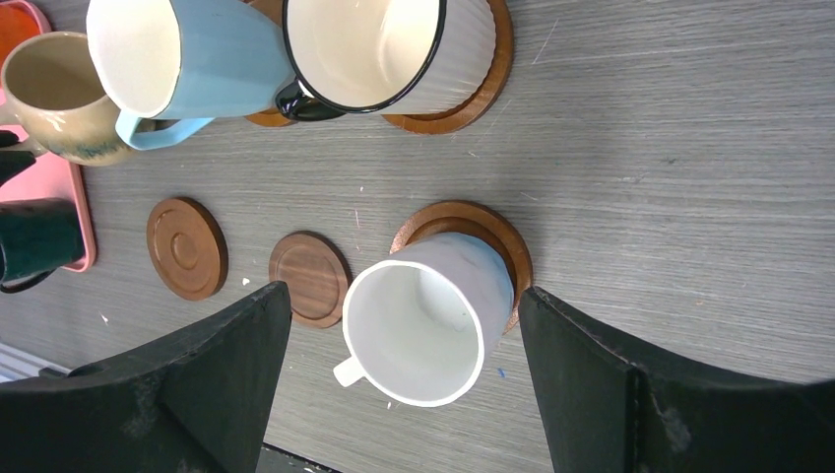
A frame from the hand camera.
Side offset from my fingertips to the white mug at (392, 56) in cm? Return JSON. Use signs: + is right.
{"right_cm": -1.0}
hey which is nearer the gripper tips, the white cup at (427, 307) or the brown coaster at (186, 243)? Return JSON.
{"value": "white cup"}
